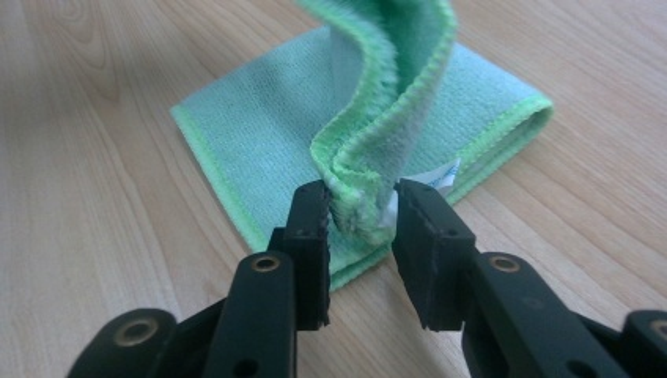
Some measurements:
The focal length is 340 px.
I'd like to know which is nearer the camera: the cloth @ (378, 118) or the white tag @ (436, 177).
cloth

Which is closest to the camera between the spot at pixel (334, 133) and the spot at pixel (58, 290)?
spot at pixel (334, 133)

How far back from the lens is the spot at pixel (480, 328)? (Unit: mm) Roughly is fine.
66

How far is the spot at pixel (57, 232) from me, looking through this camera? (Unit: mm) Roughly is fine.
163

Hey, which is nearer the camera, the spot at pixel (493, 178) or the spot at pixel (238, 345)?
spot at pixel (238, 345)

